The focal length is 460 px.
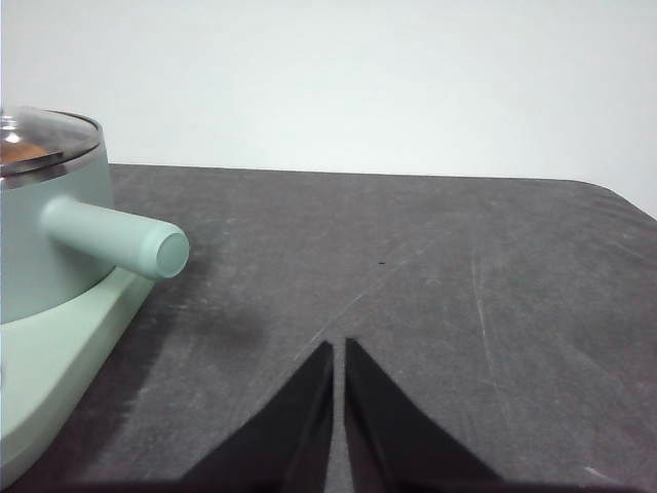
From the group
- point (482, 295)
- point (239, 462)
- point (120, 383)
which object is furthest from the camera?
point (482, 295)

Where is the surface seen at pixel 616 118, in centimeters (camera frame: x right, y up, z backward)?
(42.0, 19.0, -69.9)

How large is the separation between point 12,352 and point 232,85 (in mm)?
515

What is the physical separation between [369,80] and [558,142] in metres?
0.308

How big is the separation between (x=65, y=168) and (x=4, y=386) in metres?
0.123

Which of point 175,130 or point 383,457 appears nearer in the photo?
point 383,457

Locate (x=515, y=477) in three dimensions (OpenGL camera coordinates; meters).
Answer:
(0.101, -0.131, -0.262)

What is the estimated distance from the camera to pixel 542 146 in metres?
0.718

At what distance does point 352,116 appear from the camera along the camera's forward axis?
69.8 centimetres

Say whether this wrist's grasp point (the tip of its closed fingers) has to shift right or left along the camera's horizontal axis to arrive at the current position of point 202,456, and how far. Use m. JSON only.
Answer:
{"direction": "left", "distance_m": 0.077}

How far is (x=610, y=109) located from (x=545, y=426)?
579 millimetres

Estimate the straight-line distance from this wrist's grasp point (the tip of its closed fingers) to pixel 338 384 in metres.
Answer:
0.205

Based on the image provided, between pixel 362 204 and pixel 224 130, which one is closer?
pixel 362 204

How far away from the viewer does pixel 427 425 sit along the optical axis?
80mm

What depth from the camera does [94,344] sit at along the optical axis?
0.273 metres

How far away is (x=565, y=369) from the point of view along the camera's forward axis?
34.4 cm

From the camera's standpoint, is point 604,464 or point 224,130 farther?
point 224,130

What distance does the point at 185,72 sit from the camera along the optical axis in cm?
66.6

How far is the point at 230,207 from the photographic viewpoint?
1.915ft

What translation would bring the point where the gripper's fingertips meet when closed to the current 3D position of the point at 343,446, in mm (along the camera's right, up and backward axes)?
(3, -89, -151)

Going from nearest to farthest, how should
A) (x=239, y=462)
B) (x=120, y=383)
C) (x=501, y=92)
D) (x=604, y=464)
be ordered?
1. (x=239, y=462)
2. (x=604, y=464)
3. (x=120, y=383)
4. (x=501, y=92)

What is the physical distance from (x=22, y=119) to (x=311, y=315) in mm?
258

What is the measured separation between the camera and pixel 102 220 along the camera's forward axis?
257mm

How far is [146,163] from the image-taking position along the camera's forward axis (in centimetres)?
72.5

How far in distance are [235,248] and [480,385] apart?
0.282m

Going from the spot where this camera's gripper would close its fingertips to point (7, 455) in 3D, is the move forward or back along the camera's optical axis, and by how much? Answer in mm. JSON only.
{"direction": "forward", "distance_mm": 83}

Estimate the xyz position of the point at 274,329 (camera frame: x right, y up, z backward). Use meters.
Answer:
(-0.050, -0.067, -0.369)
